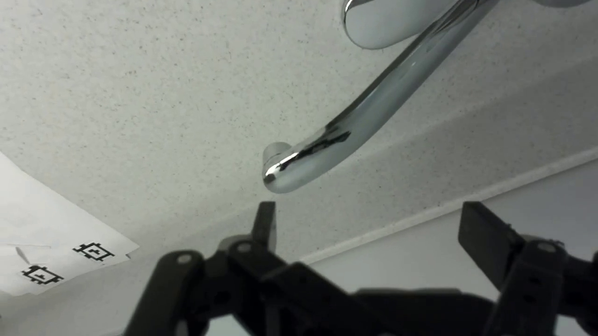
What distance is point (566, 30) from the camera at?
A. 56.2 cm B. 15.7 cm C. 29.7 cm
C.
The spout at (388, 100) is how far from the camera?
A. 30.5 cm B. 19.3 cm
B.
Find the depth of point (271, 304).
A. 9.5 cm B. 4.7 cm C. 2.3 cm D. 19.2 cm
A.
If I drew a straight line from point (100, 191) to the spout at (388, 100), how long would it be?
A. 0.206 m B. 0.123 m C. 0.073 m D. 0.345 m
D.
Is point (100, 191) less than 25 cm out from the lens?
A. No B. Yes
A.
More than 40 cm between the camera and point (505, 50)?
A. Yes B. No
B.
